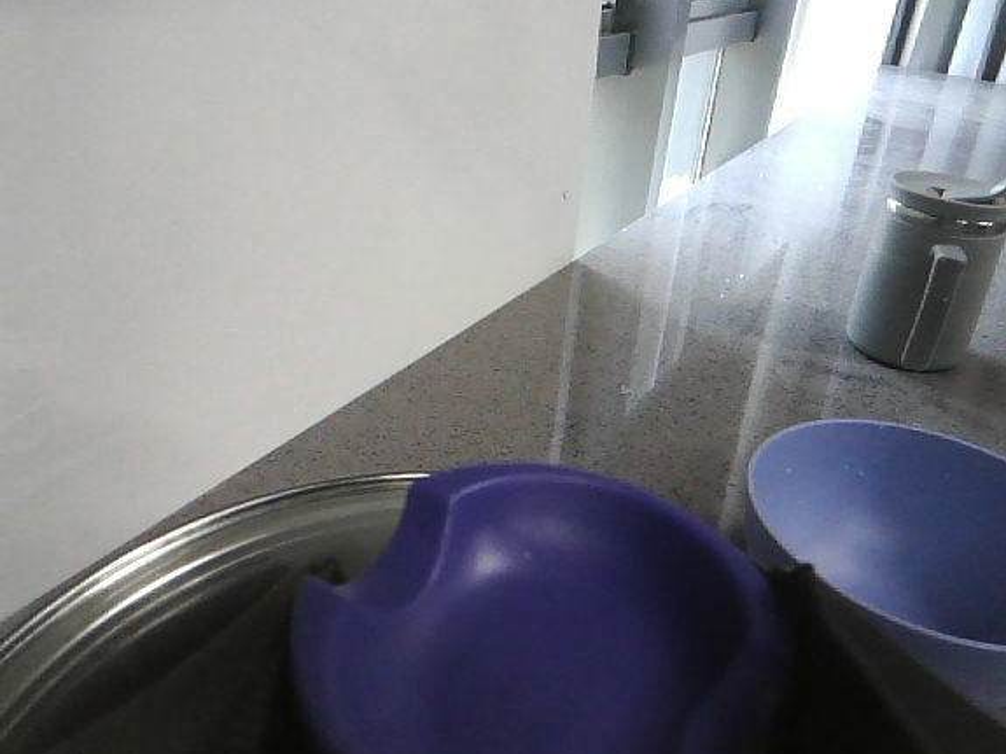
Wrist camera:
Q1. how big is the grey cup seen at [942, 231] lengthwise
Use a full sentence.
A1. Physically, the grey cup seen at [942, 231] is about 5.4 inches in length.

